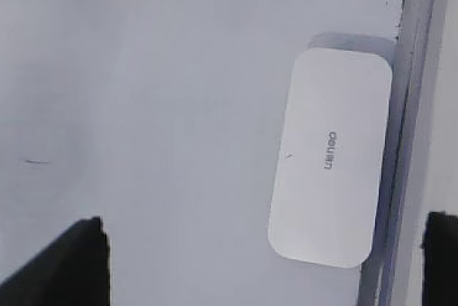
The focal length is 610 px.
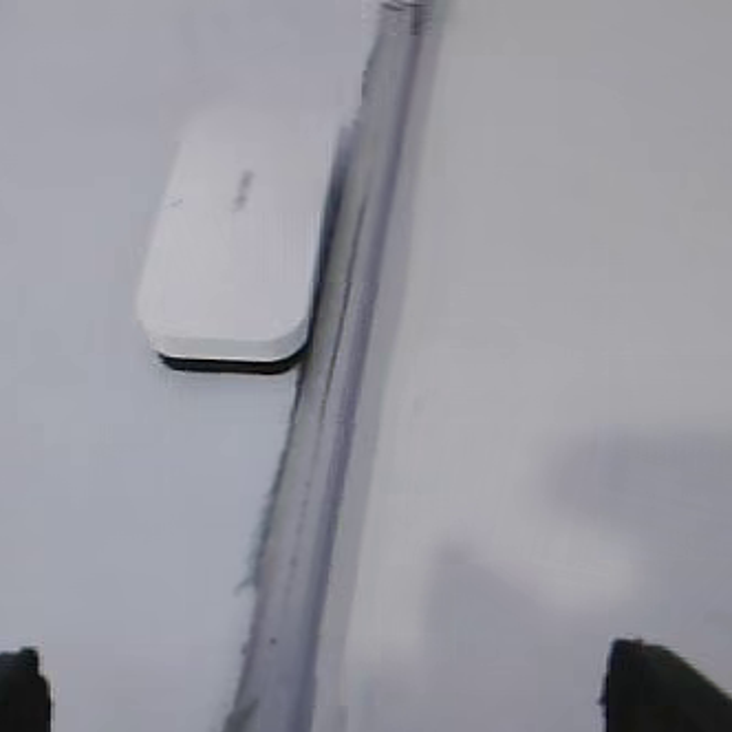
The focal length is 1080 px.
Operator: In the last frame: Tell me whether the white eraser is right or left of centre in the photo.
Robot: left
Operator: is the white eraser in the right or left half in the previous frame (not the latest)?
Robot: right
